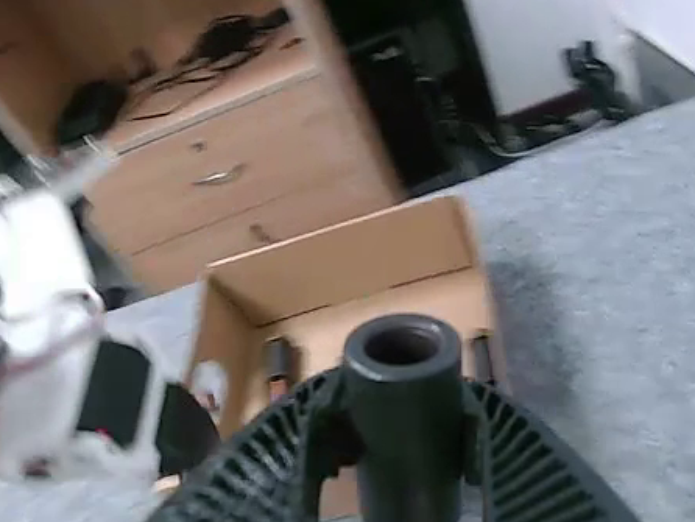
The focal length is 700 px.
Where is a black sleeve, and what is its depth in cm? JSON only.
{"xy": [405, 423], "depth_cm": 11.4}
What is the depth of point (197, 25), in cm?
149.6
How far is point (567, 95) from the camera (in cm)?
167.6
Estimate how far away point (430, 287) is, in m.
0.504
